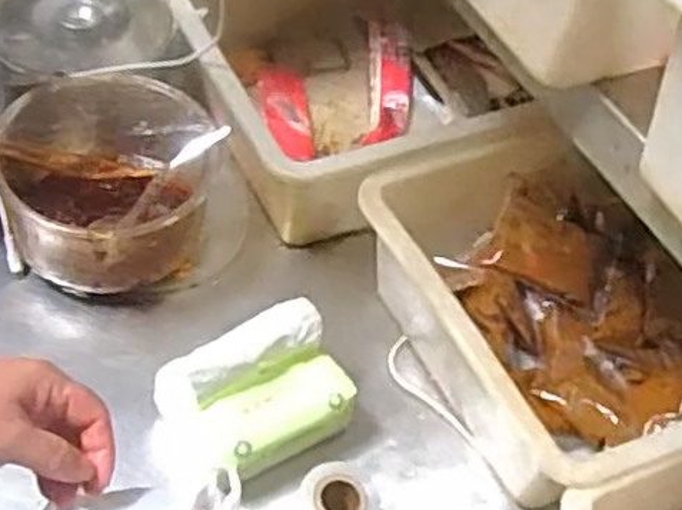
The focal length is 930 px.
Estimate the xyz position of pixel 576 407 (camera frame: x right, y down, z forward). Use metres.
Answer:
(0.170, 0.112, 0.700)

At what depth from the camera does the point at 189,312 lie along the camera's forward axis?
0.75 meters

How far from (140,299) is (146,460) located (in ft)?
0.47

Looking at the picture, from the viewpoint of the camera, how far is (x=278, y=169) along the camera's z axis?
706mm

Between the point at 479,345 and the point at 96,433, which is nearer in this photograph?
the point at 96,433

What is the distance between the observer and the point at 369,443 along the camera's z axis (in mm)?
699

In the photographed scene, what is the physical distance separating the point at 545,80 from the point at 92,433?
316 millimetres

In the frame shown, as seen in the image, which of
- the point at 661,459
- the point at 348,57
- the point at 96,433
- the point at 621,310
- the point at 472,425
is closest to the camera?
the point at 96,433

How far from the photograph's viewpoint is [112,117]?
750 millimetres

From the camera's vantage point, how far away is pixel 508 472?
2.213 feet

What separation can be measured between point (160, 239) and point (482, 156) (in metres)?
0.26

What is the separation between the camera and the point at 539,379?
0.72 m

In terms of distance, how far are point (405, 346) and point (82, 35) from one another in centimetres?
39.1

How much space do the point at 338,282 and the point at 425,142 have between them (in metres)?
0.14

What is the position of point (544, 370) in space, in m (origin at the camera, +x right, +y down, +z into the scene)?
(0.152, 0.089, 0.726)

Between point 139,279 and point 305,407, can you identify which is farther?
point 139,279

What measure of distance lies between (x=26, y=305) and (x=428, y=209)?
1.100 feet

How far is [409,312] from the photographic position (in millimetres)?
762

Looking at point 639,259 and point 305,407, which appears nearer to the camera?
point 305,407

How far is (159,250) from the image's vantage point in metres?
0.71

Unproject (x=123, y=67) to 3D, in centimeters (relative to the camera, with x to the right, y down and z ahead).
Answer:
(-18.4, -15.8, 77.6)

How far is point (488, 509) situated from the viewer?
2.196 ft

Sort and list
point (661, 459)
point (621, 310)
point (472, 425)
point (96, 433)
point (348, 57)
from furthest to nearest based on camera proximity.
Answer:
point (348, 57)
point (621, 310)
point (472, 425)
point (661, 459)
point (96, 433)
